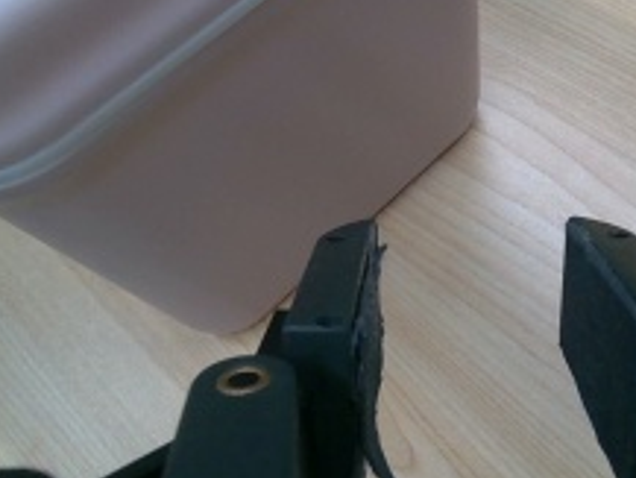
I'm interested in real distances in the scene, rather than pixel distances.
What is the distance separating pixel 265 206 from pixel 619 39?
175 mm

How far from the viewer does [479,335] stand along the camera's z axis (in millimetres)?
223

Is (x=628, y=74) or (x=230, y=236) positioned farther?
(x=628, y=74)

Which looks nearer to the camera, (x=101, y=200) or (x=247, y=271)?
(x=101, y=200)

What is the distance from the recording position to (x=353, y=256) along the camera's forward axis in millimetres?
92

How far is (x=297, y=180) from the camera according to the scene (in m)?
0.199

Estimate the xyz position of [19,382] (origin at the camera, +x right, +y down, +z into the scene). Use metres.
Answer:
(-0.112, 0.055, 0.264)

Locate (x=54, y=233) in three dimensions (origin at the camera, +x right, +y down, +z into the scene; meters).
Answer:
(-0.059, -0.001, 0.157)

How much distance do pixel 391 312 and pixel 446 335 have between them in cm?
2.3

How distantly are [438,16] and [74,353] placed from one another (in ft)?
0.609

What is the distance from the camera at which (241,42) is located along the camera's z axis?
14.5cm

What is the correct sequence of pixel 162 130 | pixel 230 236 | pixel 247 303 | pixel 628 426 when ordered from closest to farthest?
pixel 628 426 → pixel 162 130 → pixel 230 236 → pixel 247 303

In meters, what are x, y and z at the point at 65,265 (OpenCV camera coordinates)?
(-0.101, 0.011, 0.281)

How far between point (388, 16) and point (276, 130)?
0.044 metres

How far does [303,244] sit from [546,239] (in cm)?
9.0

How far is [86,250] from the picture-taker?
16.9 centimetres

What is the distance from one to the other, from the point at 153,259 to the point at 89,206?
0.035m

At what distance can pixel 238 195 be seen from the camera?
0.185 meters

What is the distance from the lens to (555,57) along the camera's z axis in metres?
0.262

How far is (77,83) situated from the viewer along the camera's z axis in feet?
0.420

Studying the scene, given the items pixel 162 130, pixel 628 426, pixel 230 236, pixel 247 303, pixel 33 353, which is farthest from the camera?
pixel 33 353

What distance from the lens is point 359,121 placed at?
7.87 inches
